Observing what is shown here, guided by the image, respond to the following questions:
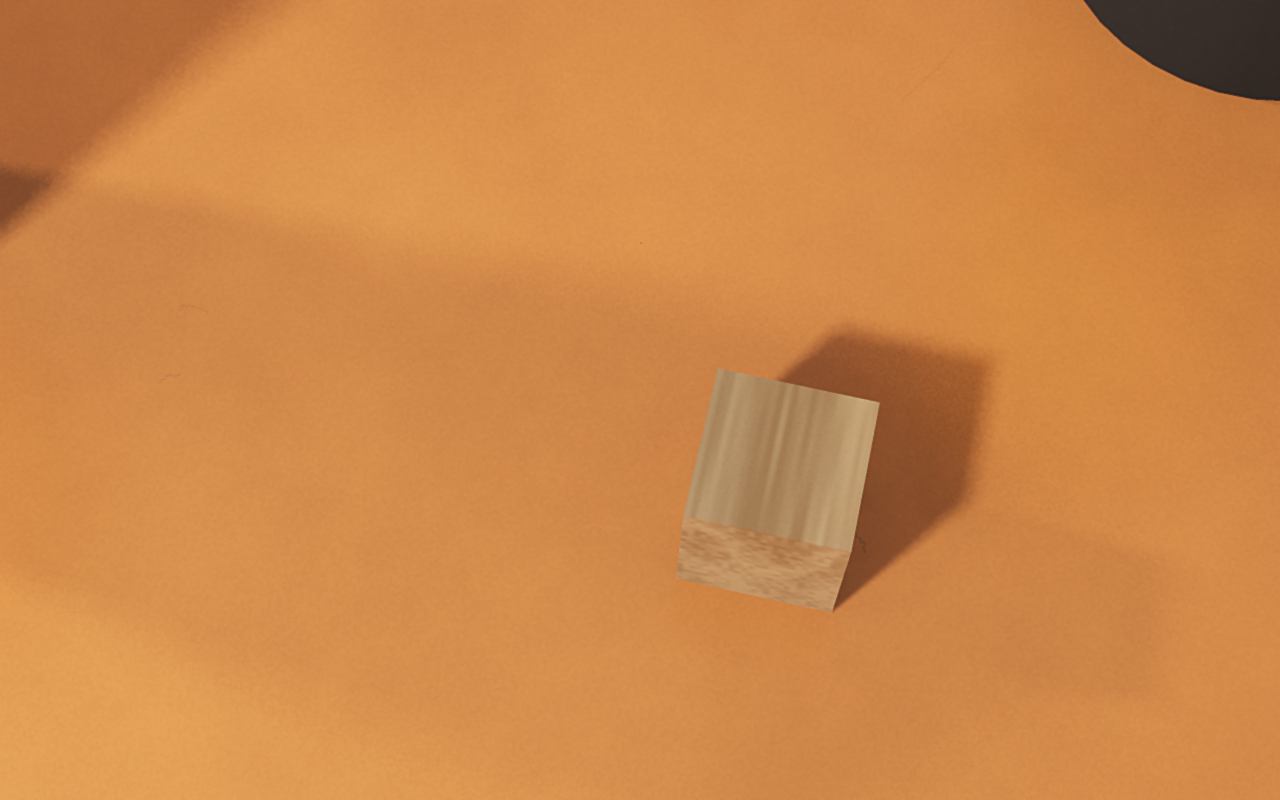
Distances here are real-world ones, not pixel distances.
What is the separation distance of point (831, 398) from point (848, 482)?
0.048 feet

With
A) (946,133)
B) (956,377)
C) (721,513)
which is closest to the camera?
(721,513)

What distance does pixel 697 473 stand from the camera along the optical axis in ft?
0.991

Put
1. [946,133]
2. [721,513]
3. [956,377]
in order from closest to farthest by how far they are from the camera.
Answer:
[721,513]
[956,377]
[946,133]

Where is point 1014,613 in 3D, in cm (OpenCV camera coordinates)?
(6.1, 3.5, 32.1)

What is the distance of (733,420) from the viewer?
1.005 ft

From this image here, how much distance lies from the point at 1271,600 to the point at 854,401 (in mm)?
78

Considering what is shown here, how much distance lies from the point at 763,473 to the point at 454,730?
0.063m

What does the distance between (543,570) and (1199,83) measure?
155 millimetres

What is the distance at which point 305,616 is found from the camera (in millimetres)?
317

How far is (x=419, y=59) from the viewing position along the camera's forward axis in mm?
367

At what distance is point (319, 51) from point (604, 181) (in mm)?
60

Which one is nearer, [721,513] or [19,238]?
[721,513]

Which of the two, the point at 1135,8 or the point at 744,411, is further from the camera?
the point at 1135,8

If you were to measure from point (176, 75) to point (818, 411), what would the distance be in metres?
0.141

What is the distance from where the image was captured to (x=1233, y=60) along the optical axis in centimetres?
36.0

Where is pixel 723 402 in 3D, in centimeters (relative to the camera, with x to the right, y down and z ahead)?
(1.3, 0.0, 30.8)

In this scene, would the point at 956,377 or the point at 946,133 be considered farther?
the point at 946,133

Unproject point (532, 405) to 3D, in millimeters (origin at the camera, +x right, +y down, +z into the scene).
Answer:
(-18, 1, 335)

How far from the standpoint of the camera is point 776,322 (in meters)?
0.344

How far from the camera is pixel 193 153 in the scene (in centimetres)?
35.6

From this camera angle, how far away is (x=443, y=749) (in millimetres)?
308

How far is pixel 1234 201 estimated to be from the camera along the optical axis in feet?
1.174
